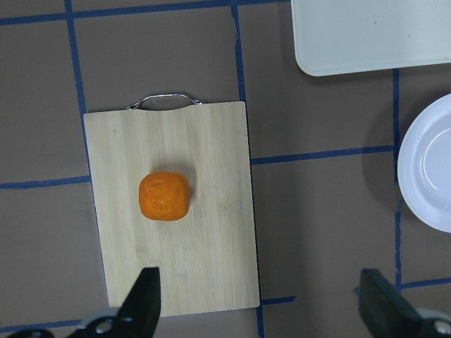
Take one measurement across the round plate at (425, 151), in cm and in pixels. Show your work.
Real size ≈ 17.1 cm
Edge pixels: (424, 110), (424, 222)
Size in the image = 222 - 110 = 112 px
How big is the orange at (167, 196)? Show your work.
Real size ≈ 6.7 cm
Edge pixels: (139, 196), (189, 196)
Size in the image = 189 - 139 = 50 px
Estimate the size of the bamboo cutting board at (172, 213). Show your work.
Real size ≈ 32.1 cm
Edge pixels: (164, 111), (180, 314)
Size in the image = √((180 - 164)² + (314 - 111)²) = 204 px
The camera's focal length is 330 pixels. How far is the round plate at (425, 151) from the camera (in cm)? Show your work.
Depth = focal length · real size / size in the image = 330 · 17.1 / 112 = 50.4 cm
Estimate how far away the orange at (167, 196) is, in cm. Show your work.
Depth = focal length · real size / size in the image = 330 · 6.7 / 50 = 44.2 cm
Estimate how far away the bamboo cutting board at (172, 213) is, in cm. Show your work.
Depth = focal length · real size / size in the image = 330 · 32.1 / 204 = 51.9 cm
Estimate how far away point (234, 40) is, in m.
0.486
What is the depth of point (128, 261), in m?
0.507
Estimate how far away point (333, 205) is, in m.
0.526
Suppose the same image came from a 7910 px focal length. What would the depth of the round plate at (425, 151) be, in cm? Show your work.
Depth = focal length · real size / size in the image = 7910 · 17.1 / 112 = 1207.7 cm
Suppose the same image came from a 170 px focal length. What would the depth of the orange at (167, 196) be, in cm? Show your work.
Depth = focal length · real size / size in the image = 170 · 6.7 / 50 = 22.8 cm
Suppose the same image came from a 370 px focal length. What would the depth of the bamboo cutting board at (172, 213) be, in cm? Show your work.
Depth = focal length · real size / size in the image = 370 · 32.1 / 204 = 58.2 cm
